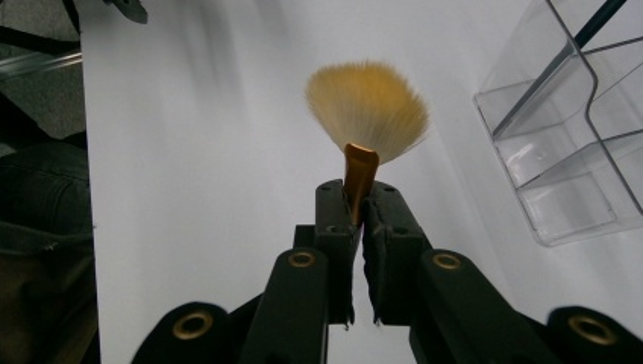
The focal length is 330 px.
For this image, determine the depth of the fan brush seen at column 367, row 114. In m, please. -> Roughly 0.096 metres from the viewpoint.
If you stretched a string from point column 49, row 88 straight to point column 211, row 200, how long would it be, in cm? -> I get 116.1 centimetres.
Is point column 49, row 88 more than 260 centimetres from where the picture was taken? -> No.
